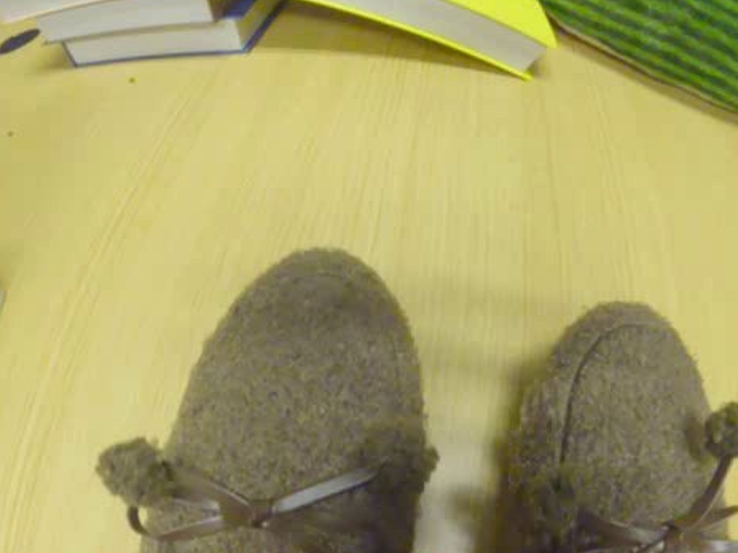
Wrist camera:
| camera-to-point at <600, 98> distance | 34 cm |
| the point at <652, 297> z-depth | 25 cm |
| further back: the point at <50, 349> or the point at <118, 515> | the point at <50, 349> |
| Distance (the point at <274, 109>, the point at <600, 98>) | 23 cm |
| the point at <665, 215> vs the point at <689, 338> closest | the point at <689, 338> |
